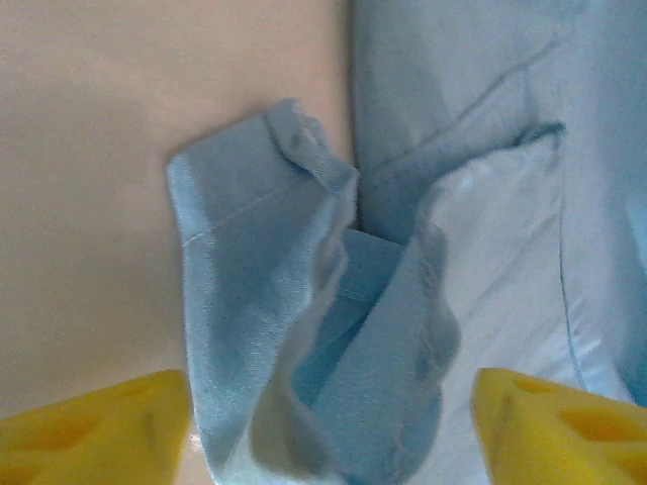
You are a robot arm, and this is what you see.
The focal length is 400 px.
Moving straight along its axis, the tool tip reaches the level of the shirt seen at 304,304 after 2.6 centimeters.
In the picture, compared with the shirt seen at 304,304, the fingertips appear lower.
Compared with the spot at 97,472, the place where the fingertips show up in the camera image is higher.
